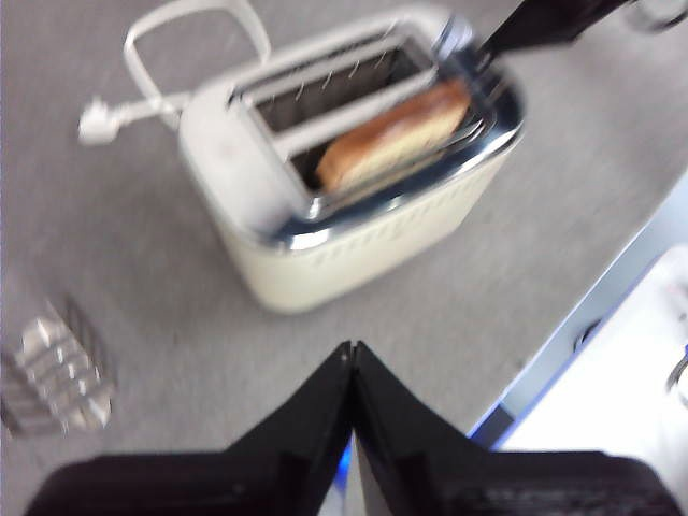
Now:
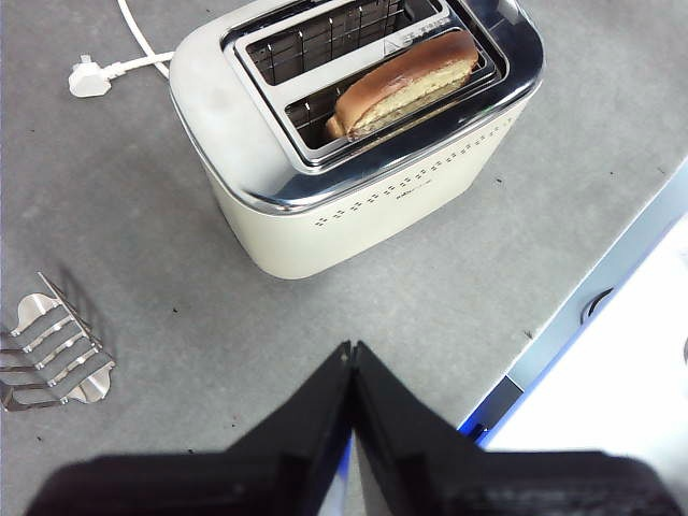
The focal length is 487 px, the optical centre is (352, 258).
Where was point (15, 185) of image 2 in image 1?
[25, 219]
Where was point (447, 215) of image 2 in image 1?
[439, 251]
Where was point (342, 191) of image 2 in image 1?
[340, 231]
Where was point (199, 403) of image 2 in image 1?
[197, 433]
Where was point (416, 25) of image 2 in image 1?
[408, 80]
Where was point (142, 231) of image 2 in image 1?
[146, 264]
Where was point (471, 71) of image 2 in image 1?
[460, 123]
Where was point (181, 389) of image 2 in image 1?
[180, 419]
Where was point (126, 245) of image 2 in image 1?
[130, 278]
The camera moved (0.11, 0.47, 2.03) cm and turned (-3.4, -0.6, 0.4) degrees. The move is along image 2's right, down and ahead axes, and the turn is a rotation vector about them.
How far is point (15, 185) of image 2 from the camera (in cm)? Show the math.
Same point in image 1: (25, 219)
Lens distortion: small
Corrected for the turn = (25, 219) rotated by (3.4, 0.6, -0.4) degrees = (30, 192)
Shift in x = 30 - 15 = 15 px
Pixels from centre = 30 - 352 = -322 px
Depth = (focal length × move right - pixels from centre × move ahead) / shift = (487 × 0.11 - (-322) × 2.03) / 15 = (53.57 - (-653.66)) / 15 = 707.23 / 15 = 47.1 cm
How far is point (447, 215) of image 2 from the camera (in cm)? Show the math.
Same point in image 1: (439, 251)
Lens distortion: small
Corrected for the turn = (439, 251) rotated by (3.4, 0.6, -0.4) degrees = (444, 221)
Shift in y = 221 - 215 = 6 px, too small to triangulate
Estimated depth ≈ 50.2 cm
